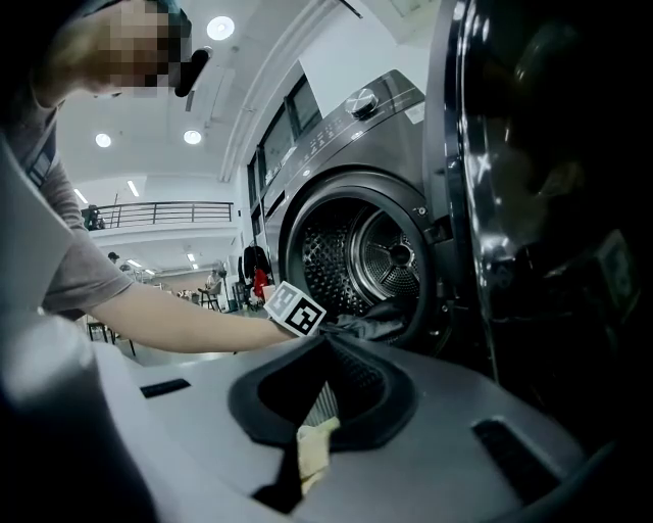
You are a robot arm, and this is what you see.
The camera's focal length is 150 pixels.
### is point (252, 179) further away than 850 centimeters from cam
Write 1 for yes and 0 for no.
0

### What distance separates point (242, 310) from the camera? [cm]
350

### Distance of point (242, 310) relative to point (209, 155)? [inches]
202

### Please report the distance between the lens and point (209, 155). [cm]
383

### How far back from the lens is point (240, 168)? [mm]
4382

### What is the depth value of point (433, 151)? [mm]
112

